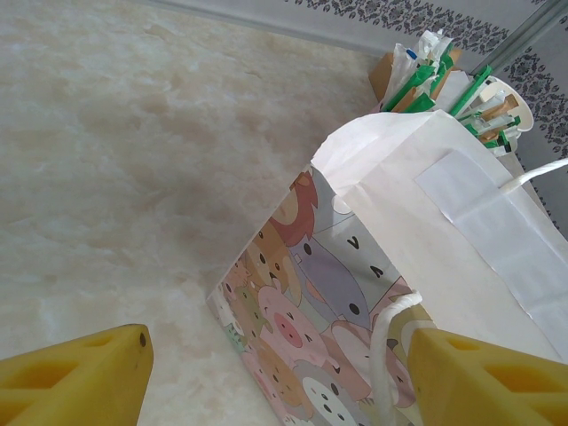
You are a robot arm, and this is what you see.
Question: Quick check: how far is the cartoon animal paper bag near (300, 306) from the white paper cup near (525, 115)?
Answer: About 41.5 centimeters, straight-line.

